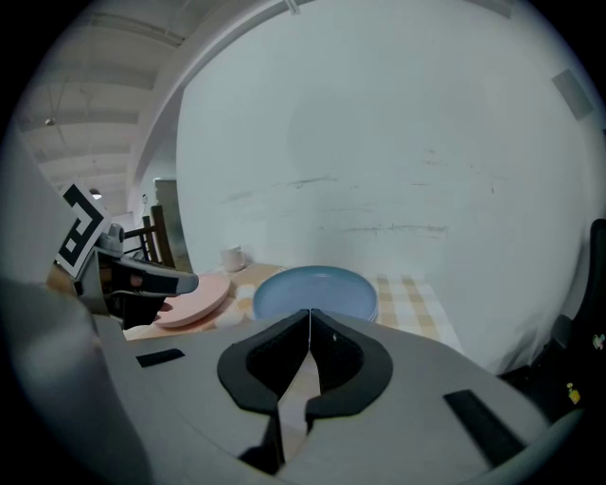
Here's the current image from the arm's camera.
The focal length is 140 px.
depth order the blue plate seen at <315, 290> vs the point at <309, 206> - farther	The point at <309, 206>.
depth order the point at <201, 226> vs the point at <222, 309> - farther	The point at <201, 226>.
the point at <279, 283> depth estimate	35 cm.
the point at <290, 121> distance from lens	39 cm.
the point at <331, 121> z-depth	35 cm.
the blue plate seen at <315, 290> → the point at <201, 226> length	78 cm.
